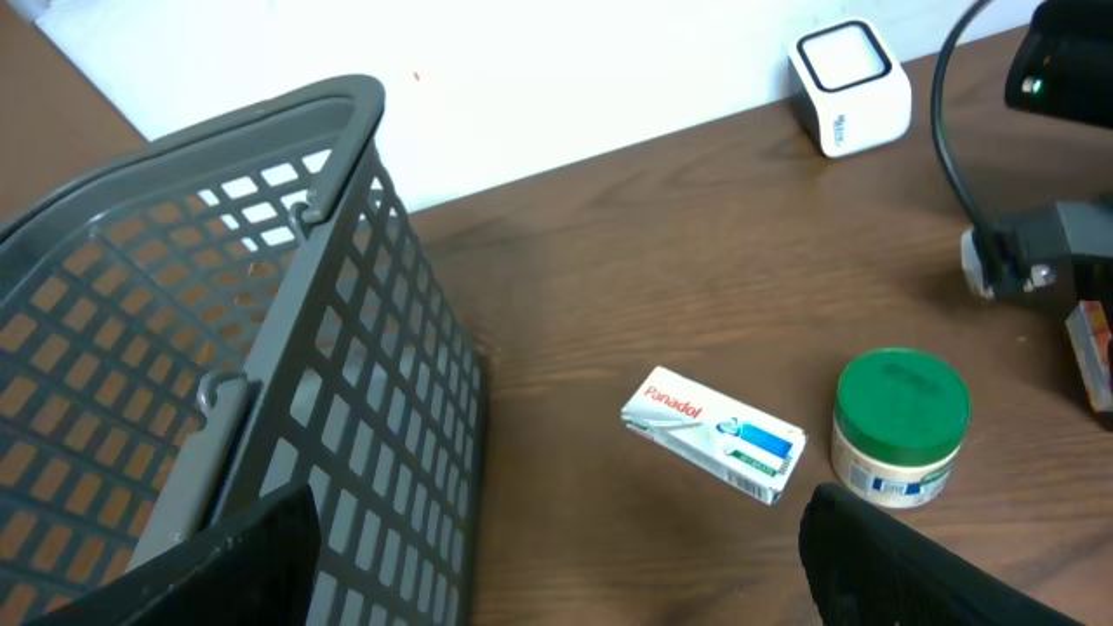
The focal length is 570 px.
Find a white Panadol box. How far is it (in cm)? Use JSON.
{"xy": [713, 428], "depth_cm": 39.2}
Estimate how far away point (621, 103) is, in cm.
67.1
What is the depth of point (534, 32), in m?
0.610
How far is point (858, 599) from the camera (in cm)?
7.9
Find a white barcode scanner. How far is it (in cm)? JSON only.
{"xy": [853, 89], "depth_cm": 53.9}
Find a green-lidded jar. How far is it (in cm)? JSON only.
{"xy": [901, 399], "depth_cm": 31.0}
